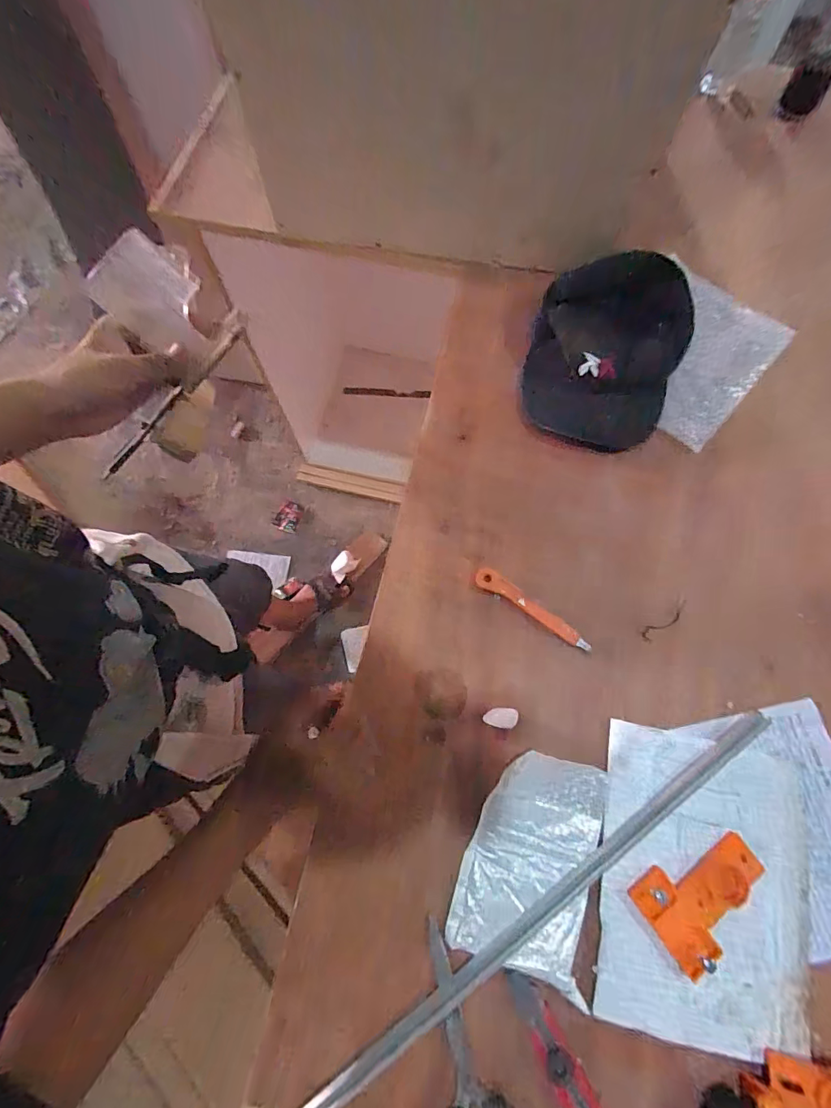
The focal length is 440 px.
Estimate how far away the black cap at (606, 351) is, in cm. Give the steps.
Opposite edges: (615, 253), (613, 453)
Physical size across the line of sight ≈ 25.2 cm
Size in the image = √((615 - 613)² + (453 - 253)²) = 200 px
Distance = focal length × physical size / size in the image = 440 × 25.2 / 200 = 55.4 cm
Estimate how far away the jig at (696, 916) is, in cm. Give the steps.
Opposite edges: (656, 939), (761, 863)
Physical size across the line of sight ≈ 11.6 cm
Size in the image = √((761 - 656)² + (939 - 863)²) = 130 px
Distance = focal length × physical size / size in the image = 440 × 11.6 / 130 = 39.3 cm
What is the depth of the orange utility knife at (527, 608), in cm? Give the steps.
Opposite edges: (474, 574), (591, 646)
Physical size across the line of sight ≈ 15.1 cm
Size in the image = √((591 - 474)² + (646 - 574)²) = 137 px
Distance = focal length × physical size / size in the image = 440 × 15.1 / 137 = 48.5 cm
